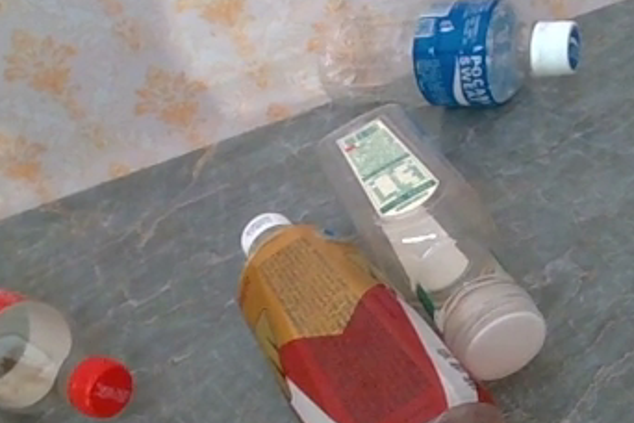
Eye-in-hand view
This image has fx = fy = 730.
Q1. If the image is split into two equal columns numbered 0 and 1 from the right, which holds the blue-labelled bottle at <479, 54>, column 0 or column 1? Answer in JSON.
A1. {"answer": "column 0"}

Q2. If the arm slides the red-and-orange labelled bottle at <367, 370> to the left in the image, does that move it toward or away from the loose red cap at <102, 386>? Answer in JSON.
A2. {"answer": "toward"}

Q3. Which way should the camera pan to bring the loose red cap at <102, 386> to the centre of the view, right or left? Answer in JSON.
A3. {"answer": "left"}

Q4. Would pushing the red-and-orange labelled bottle at <367, 370> away from the blue-labelled bottle at <479, 54> send it rightward in this image? Answer in JSON.
A4. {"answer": "no"}

